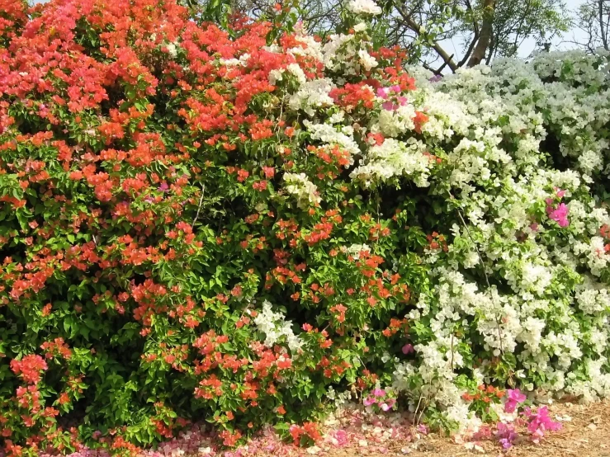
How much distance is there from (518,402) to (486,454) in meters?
0.51

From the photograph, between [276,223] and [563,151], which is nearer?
[276,223]

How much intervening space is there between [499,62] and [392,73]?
1.64 meters

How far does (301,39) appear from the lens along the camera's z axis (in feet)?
12.8

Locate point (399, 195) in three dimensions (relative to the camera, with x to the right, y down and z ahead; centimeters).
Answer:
(62, -22, 375)

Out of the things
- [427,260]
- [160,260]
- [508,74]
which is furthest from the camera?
[508,74]

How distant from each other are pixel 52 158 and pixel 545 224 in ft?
10.6

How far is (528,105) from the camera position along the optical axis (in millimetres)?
4234

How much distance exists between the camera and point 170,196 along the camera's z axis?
321 centimetres

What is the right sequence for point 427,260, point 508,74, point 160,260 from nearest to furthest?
point 160,260
point 427,260
point 508,74

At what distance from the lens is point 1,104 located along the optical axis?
10.8 ft

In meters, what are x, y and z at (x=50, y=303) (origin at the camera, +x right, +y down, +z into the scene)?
(-1.41, 0.41, 3.17)

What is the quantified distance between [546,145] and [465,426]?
231cm

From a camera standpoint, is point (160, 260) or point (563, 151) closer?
point (160, 260)

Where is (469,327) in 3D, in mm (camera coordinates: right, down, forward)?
(1037, 623, 3617)

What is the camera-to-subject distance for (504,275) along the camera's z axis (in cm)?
368

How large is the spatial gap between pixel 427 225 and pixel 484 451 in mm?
1409

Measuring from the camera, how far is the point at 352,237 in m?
3.44

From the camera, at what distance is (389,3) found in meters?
4.41

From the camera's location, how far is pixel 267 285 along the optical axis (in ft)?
10.9

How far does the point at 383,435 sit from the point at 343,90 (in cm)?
213

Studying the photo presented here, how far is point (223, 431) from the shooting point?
3.18 meters

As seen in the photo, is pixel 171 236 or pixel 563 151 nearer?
pixel 171 236
